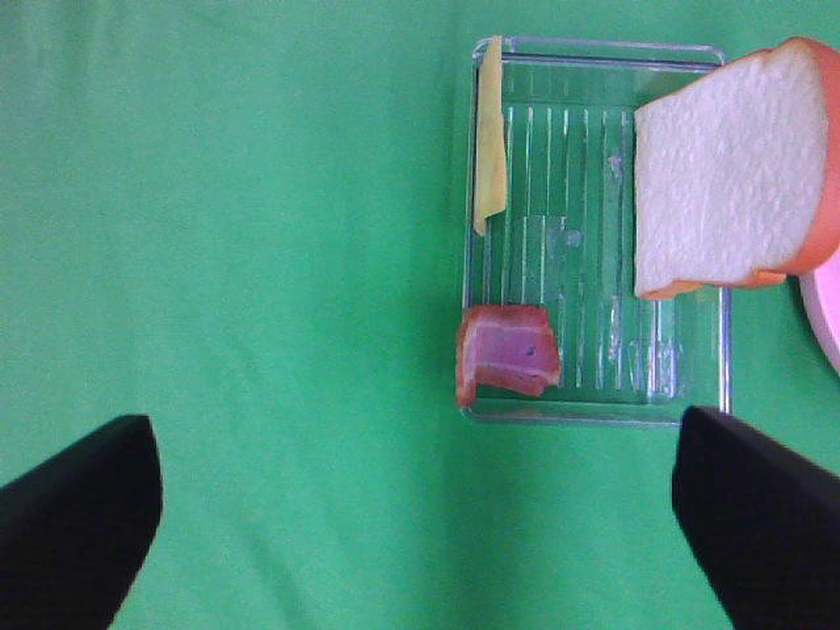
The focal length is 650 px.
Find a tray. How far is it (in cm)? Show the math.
Pixel: (643, 360)
Endpoints: (597, 41), (597, 421)
Apparent size = 421 − 41 = 380 px
True size ≈ 20.9 cm
Distance from the camera = focal length × true size / apparent size = 650 × 20.9 / 380 = 35.7 cm
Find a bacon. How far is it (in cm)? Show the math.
Pixel: (505, 341)
Endpoints: (508, 305), (508, 389)
Apparent size = 389 − 305 = 84 px
True size ≈ 4.7 cm
Distance from the camera = focal length × true size / apparent size = 650 × 4.7 / 84 = 36.4 cm
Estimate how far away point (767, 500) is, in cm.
9.4
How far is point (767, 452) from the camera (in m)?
0.099
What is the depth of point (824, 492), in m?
0.088
